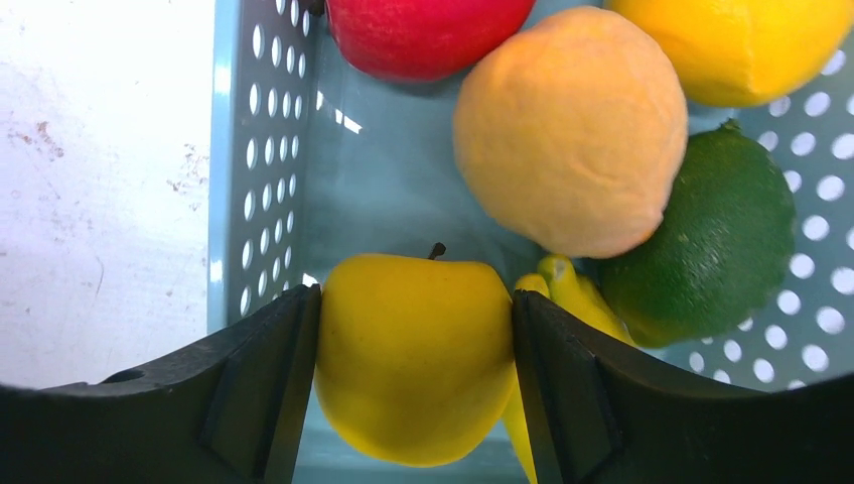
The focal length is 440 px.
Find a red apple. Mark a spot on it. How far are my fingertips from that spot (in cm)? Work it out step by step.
Where the fingertips would meet: at (414, 295), depth: about 14.9 cm
Red apple: at (410, 40), depth: about 12.5 cm
Ahead = object depth - fingertip depth = 12.5 - 14.9 = -2.4 cm
Right of the fingertips: about -0.1 cm
Down from the fingertips: about -7.6 cm
Distance = sqrt(ahead^2 + right^2 + down^2) = sqrt((-2.4)^2 + (-0.1)^2 + (-7.6)^2) = 8.0 cm
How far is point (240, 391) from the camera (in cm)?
8.2
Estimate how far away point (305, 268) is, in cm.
20.6
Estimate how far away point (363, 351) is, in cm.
12.2
